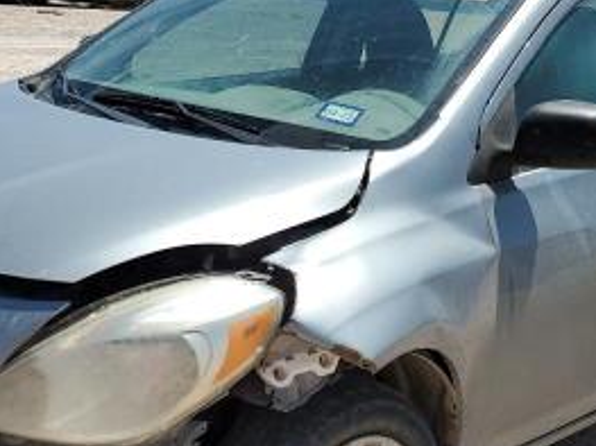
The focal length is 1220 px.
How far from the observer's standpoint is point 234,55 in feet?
12.1

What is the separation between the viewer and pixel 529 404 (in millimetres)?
3234

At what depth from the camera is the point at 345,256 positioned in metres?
2.65

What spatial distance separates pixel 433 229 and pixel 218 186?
0.53 meters

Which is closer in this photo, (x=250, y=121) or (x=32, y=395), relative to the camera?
(x=32, y=395)

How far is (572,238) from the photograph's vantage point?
3.22 meters

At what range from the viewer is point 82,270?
2406 millimetres

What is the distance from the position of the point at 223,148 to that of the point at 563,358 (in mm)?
1101

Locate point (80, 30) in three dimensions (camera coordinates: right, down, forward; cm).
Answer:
(-355, -313, 2001)

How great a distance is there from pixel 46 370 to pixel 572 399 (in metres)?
1.69

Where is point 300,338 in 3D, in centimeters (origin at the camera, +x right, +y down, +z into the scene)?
(0, 24, 249)

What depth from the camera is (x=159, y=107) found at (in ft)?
10.9

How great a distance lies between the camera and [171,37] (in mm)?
3859

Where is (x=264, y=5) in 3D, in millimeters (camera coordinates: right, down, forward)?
(-108, -689, 3905)

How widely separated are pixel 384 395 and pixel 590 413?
43.0 inches

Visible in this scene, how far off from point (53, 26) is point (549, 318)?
59.1 feet

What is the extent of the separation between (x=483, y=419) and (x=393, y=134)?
0.76m

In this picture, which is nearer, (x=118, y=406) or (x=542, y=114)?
(x=118, y=406)

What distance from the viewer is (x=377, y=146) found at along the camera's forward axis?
9.73 ft

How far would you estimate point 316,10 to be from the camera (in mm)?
3748

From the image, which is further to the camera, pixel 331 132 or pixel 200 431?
pixel 331 132
